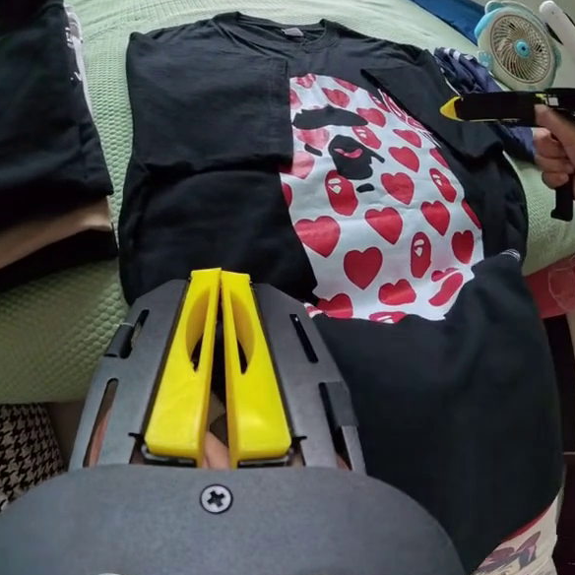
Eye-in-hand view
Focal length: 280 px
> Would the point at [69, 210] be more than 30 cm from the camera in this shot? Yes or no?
No
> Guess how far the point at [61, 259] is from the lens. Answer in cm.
19.3 cm
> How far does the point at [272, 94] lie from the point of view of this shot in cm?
34.1 cm
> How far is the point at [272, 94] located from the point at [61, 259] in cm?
34.7 cm
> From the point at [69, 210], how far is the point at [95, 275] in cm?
6.9 cm
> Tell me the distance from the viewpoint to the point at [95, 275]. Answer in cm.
22.1 cm
